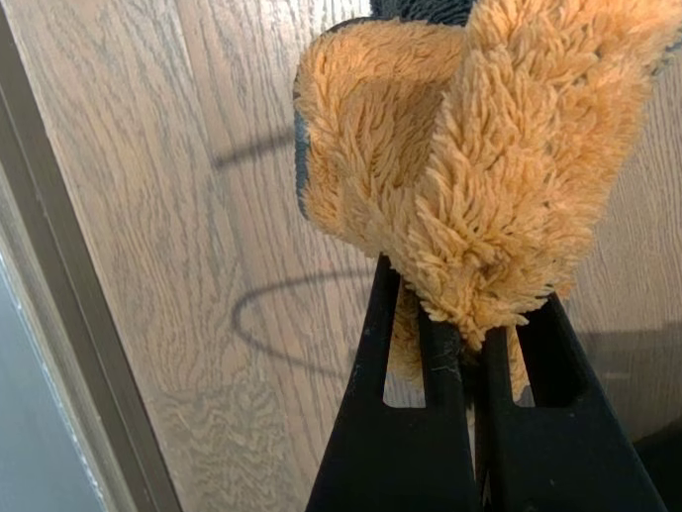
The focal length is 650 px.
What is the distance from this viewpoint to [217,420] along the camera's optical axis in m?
0.583

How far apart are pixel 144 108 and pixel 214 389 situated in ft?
0.796

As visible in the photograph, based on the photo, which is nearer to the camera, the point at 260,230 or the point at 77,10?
the point at 77,10

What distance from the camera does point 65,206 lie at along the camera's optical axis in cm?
49.4

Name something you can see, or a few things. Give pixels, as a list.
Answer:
- cloth [500, 115]

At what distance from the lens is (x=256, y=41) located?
1.455 ft

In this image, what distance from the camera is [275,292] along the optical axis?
52.4 cm

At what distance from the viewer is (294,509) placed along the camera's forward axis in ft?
2.047

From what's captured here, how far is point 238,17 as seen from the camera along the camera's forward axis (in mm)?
438

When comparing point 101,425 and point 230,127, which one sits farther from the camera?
point 101,425

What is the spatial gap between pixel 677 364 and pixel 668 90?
0.234 m

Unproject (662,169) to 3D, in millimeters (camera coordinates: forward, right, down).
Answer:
(455, 236, -63)

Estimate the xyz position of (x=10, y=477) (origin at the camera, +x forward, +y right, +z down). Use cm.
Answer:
(44.0, -21.3, 14.4)

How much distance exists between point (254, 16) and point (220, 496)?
0.432m

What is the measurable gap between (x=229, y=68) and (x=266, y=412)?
0.962ft

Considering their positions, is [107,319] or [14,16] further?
[107,319]

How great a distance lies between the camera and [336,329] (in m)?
0.537

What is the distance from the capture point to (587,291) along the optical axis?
501 mm
